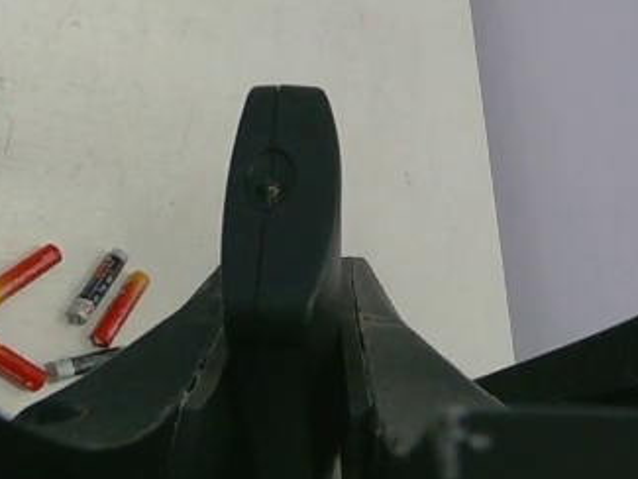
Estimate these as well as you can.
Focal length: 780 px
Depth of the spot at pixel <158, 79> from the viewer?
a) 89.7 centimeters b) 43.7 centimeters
b

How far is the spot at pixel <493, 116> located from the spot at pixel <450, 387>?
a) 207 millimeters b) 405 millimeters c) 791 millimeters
c

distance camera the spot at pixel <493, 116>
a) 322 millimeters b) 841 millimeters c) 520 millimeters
b

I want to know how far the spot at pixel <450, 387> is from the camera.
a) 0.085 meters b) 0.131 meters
a

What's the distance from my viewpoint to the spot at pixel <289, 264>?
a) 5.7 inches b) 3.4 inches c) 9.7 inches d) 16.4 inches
b

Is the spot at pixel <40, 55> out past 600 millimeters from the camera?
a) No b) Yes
a

